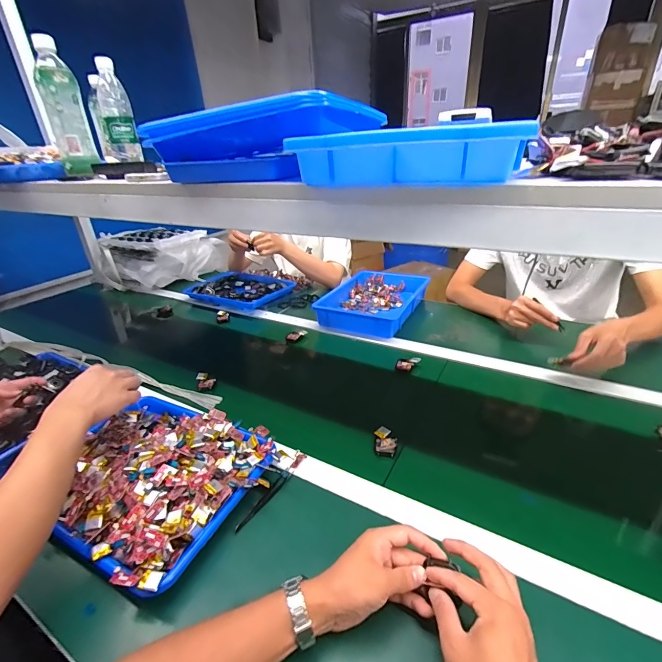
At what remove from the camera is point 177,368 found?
1260 mm

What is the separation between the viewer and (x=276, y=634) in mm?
333

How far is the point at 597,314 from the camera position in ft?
3.355

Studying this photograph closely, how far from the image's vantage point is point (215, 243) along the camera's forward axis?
4.636ft

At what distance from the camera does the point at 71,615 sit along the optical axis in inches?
15.79

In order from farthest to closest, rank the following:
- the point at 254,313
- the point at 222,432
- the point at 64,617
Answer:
the point at 254,313 → the point at 222,432 → the point at 64,617

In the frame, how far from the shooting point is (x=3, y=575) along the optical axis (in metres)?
0.350

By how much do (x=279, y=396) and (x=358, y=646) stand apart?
1.237 metres

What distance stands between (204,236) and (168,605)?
1.218m

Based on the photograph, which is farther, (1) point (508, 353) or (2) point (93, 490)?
(1) point (508, 353)

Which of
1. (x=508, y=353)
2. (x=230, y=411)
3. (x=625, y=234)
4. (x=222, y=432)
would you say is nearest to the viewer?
(x=625, y=234)

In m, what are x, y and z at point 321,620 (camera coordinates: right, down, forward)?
(-0.010, 0.276, 0.344)

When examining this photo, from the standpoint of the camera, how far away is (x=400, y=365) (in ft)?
2.584

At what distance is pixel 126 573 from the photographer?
405 mm

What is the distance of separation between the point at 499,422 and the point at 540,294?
1.350ft

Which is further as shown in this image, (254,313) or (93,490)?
(254,313)

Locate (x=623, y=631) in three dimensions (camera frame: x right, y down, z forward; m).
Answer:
(0.299, 0.307, 0.369)

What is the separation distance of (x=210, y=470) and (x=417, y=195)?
17.23 inches

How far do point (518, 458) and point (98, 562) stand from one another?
106.1 centimetres

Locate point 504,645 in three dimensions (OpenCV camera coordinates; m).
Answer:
(0.139, 0.251, 0.289)

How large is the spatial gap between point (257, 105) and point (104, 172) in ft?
1.337

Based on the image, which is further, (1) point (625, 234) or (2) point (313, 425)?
(2) point (313, 425)

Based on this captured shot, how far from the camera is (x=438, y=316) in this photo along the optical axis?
3.513ft
